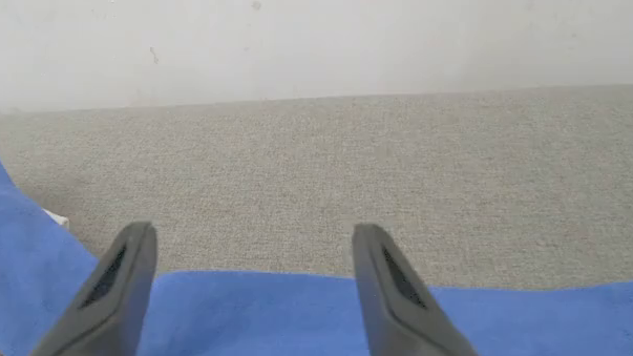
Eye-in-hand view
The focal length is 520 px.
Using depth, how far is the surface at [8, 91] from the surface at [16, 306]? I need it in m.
roughly 0.488 m

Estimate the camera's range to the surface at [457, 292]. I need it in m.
roughly 0.262 m

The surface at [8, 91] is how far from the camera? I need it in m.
roughly 0.608 m

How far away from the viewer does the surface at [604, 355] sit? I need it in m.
roughly 0.237 m

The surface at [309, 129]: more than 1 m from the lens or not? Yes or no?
no

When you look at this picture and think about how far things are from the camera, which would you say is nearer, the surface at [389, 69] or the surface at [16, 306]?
the surface at [16, 306]

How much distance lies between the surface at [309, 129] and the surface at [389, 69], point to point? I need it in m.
roughly 0.207 m

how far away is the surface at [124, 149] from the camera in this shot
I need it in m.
roughly 0.390 m

